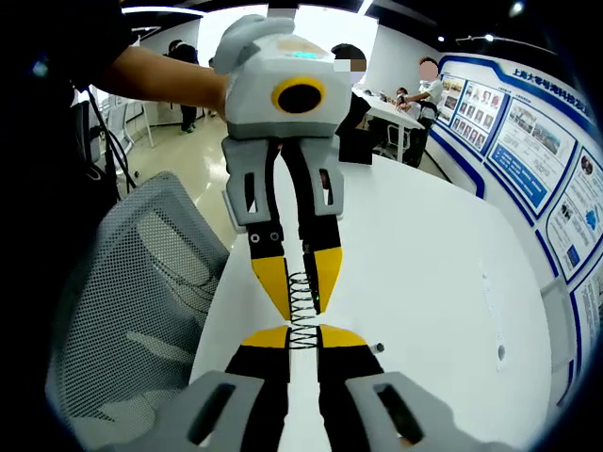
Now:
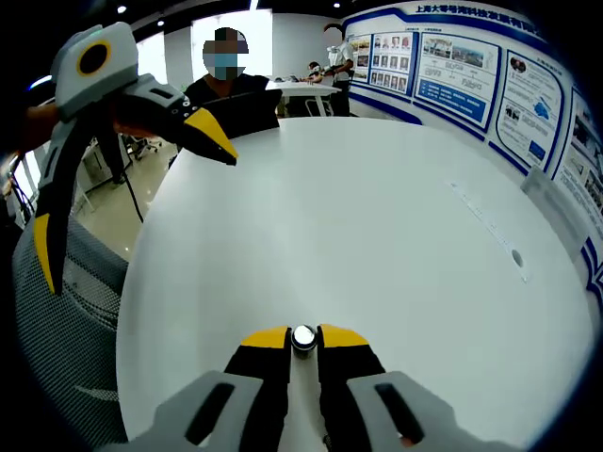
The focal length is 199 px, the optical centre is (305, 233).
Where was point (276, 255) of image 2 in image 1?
[357, 294]
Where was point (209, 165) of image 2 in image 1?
hidden
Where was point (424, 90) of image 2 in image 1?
[497, 156]
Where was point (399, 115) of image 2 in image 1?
[467, 170]
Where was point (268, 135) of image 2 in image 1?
[361, 169]
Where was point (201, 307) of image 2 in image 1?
[299, 314]
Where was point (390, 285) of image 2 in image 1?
[414, 338]
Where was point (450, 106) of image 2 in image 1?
[515, 181]
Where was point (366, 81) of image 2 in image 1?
[448, 124]
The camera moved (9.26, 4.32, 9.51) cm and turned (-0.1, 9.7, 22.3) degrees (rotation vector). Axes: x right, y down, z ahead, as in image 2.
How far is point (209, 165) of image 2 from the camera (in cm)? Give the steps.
Match in image 1: hidden, so can't triangulate
Estimated depth ≈ 36.1 cm
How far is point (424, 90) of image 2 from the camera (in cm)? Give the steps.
Match in image 1: (497, 156)
Lens distortion: too large to triangulate
Estimated depth ≈ 171.7 cm
